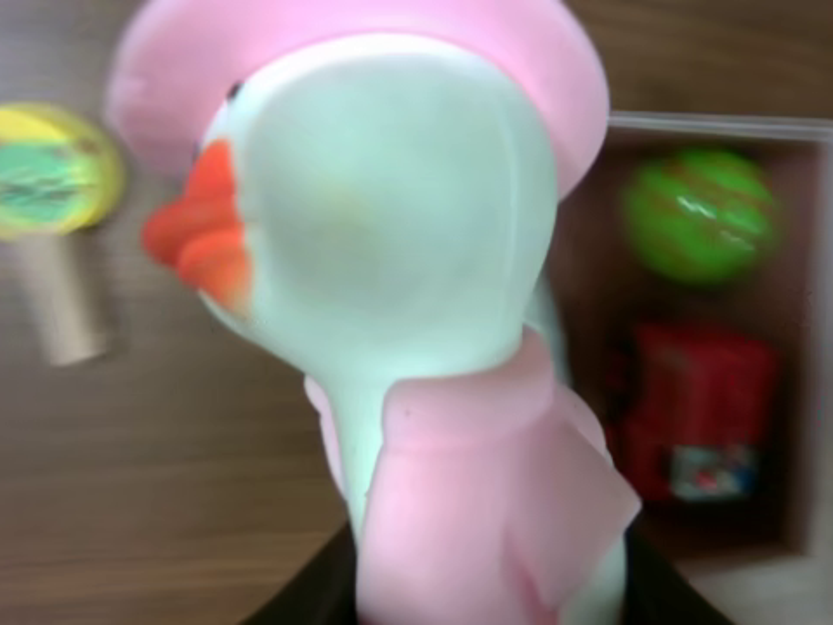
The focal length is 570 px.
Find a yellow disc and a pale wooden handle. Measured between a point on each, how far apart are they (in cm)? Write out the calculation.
Yellow disc: pixel (30, 164), depth ≈ 21.3 cm
Pale wooden handle: pixel (72, 323), depth ≈ 22.9 cm
Offset in the image plane ≈ 6.2 cm
Depth offset = 22.9 - 21.3 = 1.6 cm
Total distance = sqrt(offset in the image plane^2 + depth offset^2) = sqrt(6.2^2 + 1.6^2) = 6.4 cm
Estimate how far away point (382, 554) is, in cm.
6.8
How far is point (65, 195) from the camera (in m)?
0.221
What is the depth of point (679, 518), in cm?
28.9
